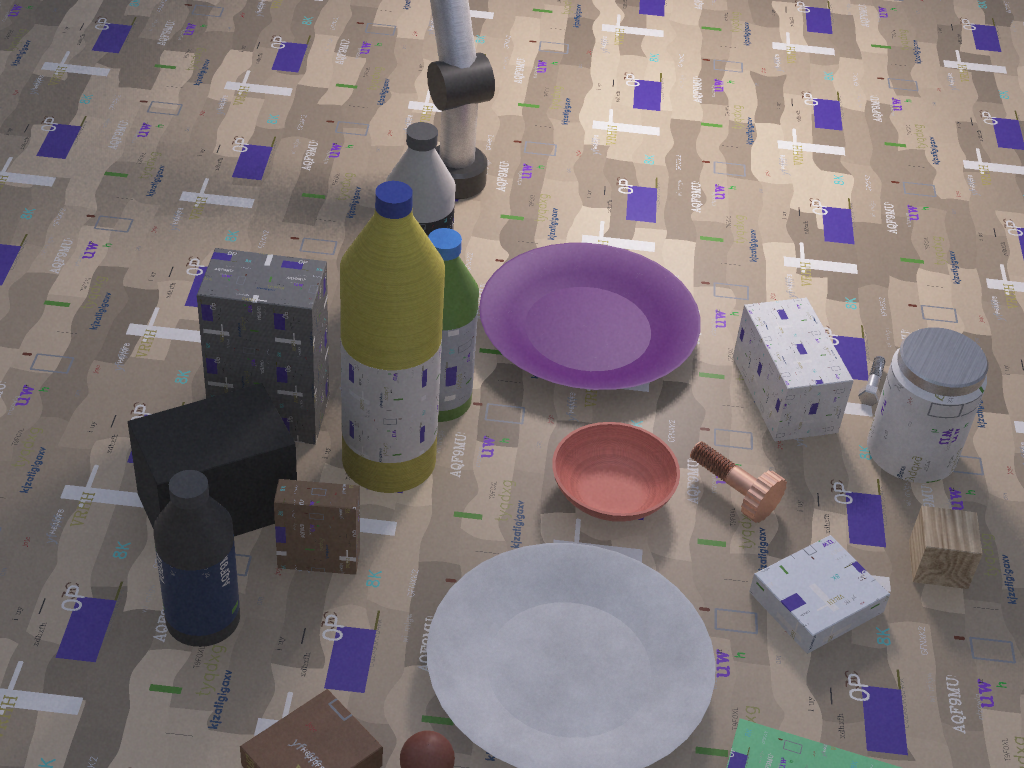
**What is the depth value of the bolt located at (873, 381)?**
1.60 meters, roughly.

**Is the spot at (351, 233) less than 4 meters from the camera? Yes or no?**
Yes.

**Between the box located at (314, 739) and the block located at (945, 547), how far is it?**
Roughly 0.57 meters in a straight line.

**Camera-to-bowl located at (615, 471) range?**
It's 1.50 meters away.

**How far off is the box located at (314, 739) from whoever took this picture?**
Looks like 1.24 meters.

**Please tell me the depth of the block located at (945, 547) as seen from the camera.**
About 1.40 meters.

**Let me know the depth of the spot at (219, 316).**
It's roughly 1.40 meters from the lens.

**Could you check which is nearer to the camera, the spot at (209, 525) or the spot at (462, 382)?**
The closer one is the spot at (209, 525).

